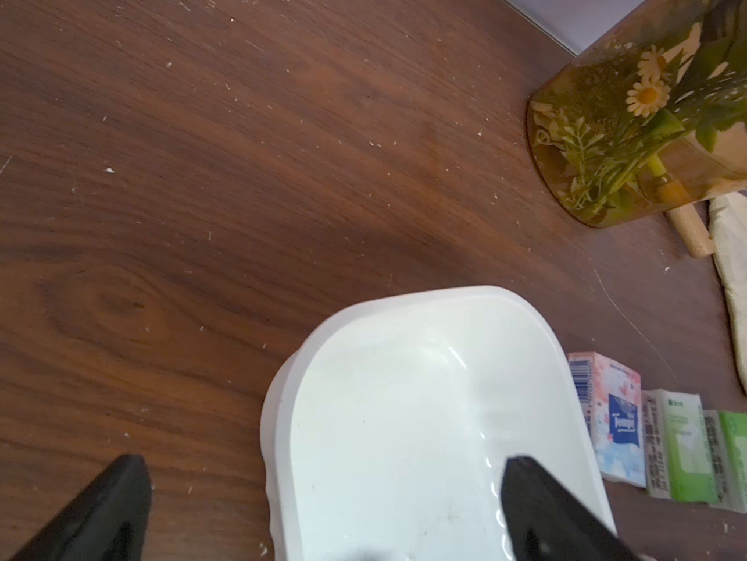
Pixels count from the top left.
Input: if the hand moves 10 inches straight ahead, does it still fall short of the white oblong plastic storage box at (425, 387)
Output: no
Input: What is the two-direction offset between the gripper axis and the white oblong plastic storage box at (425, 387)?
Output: Right 2.2 inches, down 3.7 inches
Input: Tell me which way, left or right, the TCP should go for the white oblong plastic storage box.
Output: Right!
